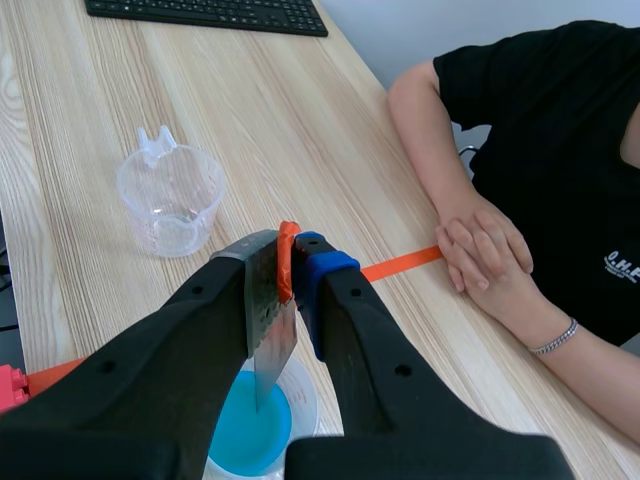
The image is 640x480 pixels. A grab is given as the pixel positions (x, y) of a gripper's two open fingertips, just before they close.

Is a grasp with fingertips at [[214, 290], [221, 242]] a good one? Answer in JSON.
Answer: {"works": false, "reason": "misses"}

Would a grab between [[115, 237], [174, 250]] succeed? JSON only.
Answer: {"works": false, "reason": "slips"}

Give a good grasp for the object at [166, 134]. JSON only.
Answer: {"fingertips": [[188, 212], [205, 252]]}

